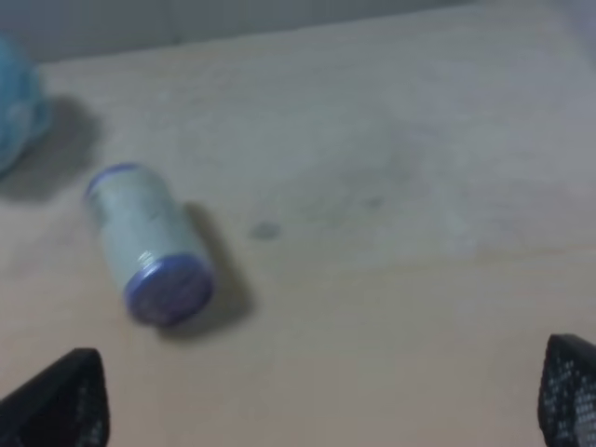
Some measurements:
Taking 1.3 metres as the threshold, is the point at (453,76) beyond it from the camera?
No.
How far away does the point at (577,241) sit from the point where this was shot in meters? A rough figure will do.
About 0.44 metres.
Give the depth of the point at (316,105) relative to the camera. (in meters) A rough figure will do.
About 0.58 metres.
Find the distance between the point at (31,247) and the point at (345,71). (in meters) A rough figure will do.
About 0.36 metres.
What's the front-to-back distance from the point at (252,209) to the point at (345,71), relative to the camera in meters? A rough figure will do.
About 0.13 metres.
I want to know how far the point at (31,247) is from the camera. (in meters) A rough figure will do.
About 0.48 metres.
